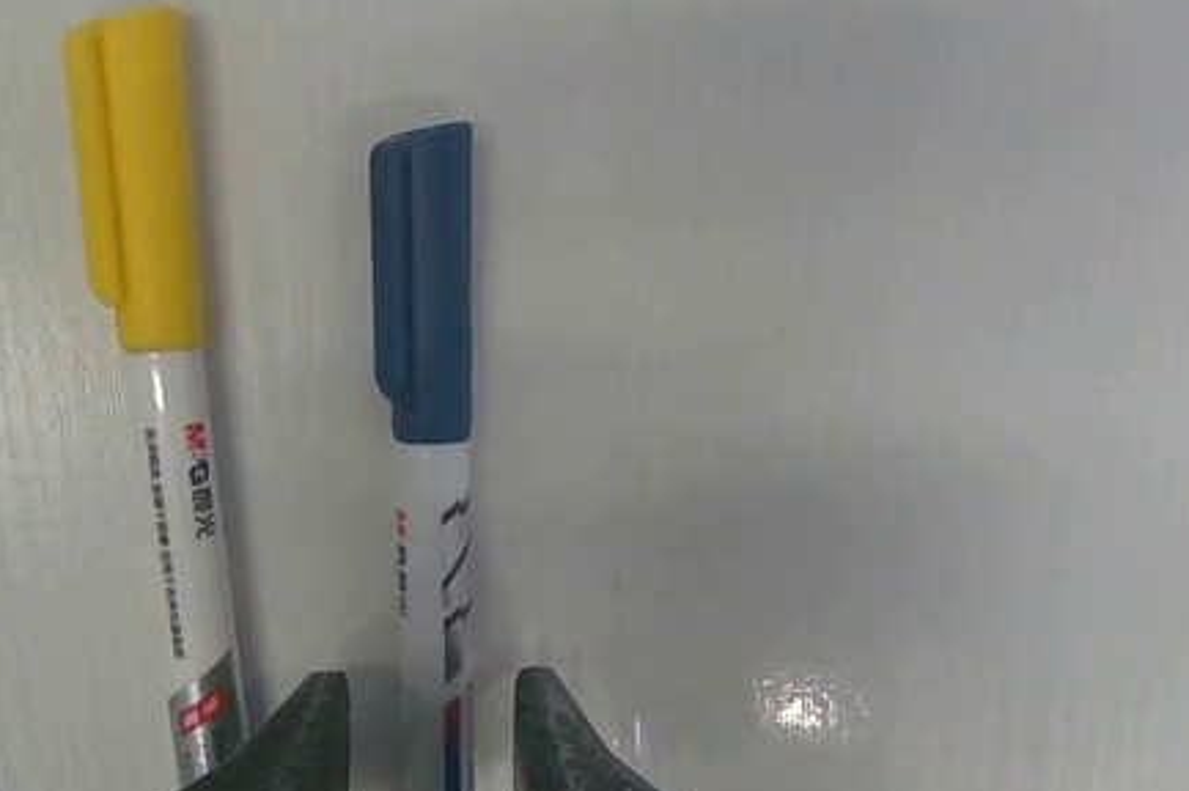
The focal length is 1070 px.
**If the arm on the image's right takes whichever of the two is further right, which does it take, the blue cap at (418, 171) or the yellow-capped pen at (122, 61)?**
the blue cap

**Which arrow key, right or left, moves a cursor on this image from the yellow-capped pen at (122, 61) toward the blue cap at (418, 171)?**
right

